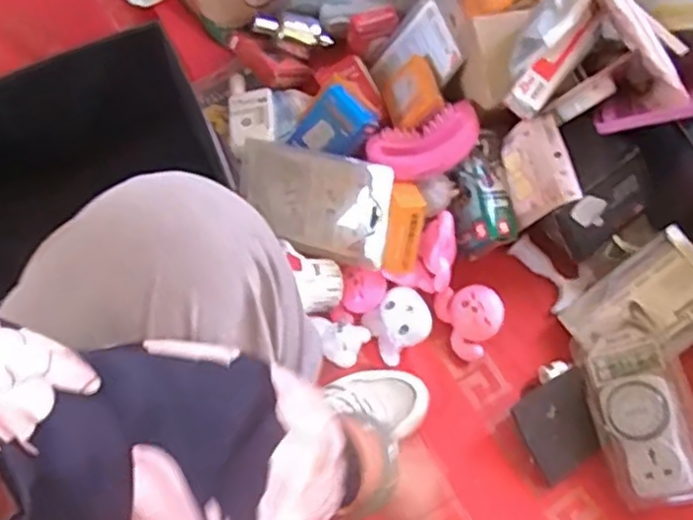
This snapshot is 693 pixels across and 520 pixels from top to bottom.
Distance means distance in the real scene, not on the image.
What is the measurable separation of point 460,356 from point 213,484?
52.6 centimetres

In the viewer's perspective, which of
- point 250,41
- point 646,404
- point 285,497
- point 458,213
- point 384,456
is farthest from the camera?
point 250,41

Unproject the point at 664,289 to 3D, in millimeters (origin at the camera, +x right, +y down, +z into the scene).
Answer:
(363, 33, 784)

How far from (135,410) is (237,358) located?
88mm

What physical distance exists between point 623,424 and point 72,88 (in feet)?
2.382

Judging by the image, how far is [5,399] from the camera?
0.245 metres

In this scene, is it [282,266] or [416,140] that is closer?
[282,266]

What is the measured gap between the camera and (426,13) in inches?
34.65

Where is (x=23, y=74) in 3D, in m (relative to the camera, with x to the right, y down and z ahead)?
(-0.364, -0.209, 0.774)

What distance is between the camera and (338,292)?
0.824 m

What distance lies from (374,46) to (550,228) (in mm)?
341

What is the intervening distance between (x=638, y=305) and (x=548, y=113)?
0.793ft

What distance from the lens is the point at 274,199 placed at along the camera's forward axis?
87.4 centimetres

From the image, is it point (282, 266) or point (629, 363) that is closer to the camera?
point (282, 266)

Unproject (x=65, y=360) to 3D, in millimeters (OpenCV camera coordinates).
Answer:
(-110, 39, 269)

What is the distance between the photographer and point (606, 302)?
2.615ft

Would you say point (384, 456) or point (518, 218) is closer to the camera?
point (384, 456)

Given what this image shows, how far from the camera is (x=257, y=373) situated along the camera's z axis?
14.75 inches

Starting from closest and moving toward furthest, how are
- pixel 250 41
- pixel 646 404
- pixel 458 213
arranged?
pixel 646 404 < pixel 458 213 < pixel 250 41

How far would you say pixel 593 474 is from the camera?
78.9 cm

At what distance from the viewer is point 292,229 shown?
854 millimetres

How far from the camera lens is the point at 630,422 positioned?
0.739 meters

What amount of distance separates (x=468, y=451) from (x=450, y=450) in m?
0.020
